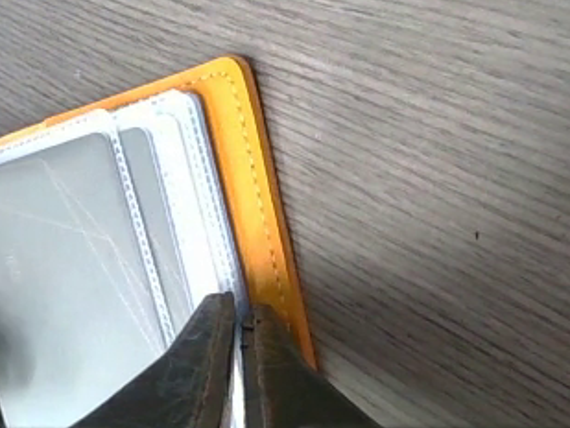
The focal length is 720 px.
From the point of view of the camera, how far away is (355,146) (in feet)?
0.437

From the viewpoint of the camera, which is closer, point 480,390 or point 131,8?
point 480,390

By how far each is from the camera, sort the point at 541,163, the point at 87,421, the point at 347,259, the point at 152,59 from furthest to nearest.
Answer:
the point at 152,59, the point at 347,259, the point at 541,163, the point at 87,421

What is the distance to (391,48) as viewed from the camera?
0.412ft

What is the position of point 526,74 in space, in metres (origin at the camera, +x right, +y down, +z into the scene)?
(0.037, -0.021, 0.112)

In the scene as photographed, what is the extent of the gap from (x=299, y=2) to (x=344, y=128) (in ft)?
0.083

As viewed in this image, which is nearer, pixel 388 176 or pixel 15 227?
pixel 388 176

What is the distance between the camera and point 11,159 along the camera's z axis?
16.8cm

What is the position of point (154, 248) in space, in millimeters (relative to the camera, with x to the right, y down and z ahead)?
(-28, 7, 152)

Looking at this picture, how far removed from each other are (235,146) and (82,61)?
0.061 meters

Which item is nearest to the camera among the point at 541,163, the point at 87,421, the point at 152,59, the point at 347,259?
the point at 87,421

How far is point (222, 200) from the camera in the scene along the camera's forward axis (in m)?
0.147

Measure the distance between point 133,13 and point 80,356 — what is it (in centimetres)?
8.1

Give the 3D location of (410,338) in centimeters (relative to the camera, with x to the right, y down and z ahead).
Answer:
(2.3, 2.3, 13.1)

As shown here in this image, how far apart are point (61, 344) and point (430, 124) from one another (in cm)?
10.1

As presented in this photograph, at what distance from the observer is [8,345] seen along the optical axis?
176 mm

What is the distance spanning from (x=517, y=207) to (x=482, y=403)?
0.034m

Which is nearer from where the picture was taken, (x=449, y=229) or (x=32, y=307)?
(x=449, y=229)

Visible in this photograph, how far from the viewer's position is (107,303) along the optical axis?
16.1 cm

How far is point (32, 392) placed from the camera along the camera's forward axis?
0.577 ft

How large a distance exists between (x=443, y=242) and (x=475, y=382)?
0.081 ft

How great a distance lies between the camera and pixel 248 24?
145 mm

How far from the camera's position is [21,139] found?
173mm
